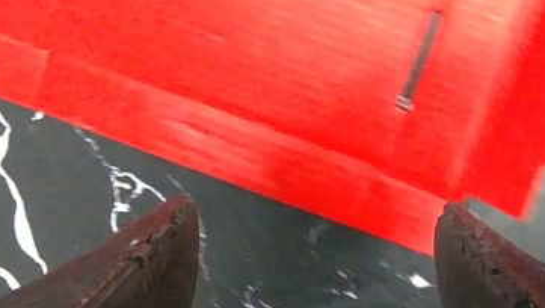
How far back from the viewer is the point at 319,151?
225 mm

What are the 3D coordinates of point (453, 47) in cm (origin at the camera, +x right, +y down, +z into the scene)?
(6.0, -3.5, 20.9)

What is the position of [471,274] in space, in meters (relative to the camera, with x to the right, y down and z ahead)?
(0.035, 0.021, 0.111)

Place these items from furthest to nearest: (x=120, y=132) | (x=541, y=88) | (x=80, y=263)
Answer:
1. (x=120, y=132)
2. (x=541, y=88)
3. (x=80, y=263)

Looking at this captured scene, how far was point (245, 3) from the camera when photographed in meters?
0.219

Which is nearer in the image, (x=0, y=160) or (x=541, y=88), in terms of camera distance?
(x=541, y=88)

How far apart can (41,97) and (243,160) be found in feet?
0.253

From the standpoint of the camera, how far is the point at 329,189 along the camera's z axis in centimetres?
22.8

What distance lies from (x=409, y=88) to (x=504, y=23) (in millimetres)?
37

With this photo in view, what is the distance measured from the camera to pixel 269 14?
0.218 m

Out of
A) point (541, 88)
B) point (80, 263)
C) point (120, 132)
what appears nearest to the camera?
point (80, 263)

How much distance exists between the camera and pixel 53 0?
9.15 inches

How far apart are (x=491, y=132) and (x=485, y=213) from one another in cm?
3.0

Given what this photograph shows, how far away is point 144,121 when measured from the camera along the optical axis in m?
0.235

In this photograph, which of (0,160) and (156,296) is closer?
(156,296)

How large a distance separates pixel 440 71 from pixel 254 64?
0.062 metres

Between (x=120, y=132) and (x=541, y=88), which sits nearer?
(x=541, y=88)

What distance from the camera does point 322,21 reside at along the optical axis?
0.706 feet

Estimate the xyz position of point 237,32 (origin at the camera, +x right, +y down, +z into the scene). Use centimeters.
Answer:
(-1.1, -4.1, 22.2)

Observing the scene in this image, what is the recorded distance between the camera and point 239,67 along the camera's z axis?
22.4cm

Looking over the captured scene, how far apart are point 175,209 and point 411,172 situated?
104mm

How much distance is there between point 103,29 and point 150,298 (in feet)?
0.464

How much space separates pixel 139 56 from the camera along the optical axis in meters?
0.230
